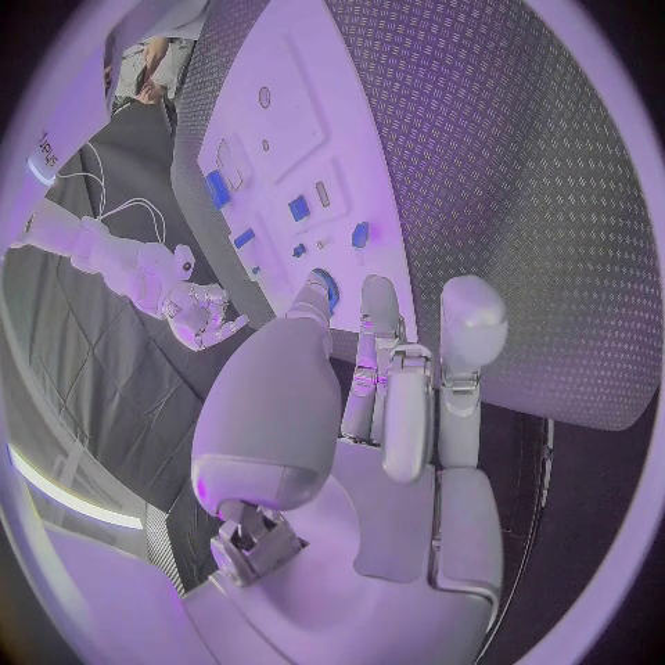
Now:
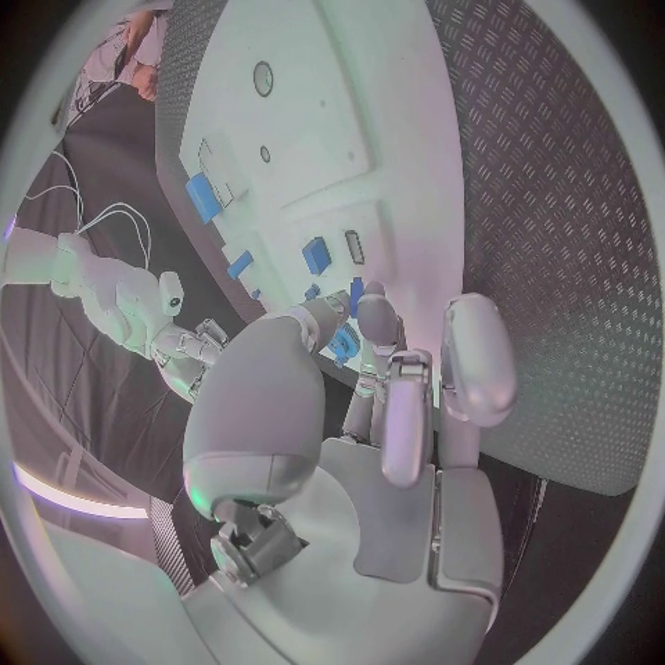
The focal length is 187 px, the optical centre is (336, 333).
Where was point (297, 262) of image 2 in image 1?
[285, 220]
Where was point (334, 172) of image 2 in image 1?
[306, 147]
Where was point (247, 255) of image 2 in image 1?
[249, 231]
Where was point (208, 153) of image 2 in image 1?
[226, 149]
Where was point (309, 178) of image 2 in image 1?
[292, 154]
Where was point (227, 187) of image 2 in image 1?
[238, 173]
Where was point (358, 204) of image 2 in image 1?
[321, 163]
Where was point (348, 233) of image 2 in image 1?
[317, 184]
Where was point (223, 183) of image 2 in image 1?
[235, 170]
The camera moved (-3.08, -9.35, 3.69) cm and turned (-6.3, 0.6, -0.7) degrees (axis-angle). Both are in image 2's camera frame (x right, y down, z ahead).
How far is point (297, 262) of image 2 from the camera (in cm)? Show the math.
Same point in image 1: (285, 220)
Lens distortion: too large to triangulate
Depth by eye: about 20.2 cm
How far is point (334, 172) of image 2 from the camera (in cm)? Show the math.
Same point in image 1: (306, 147)
Lens distortion: too large to triangulate
Depth by eye: about 10.7 cm
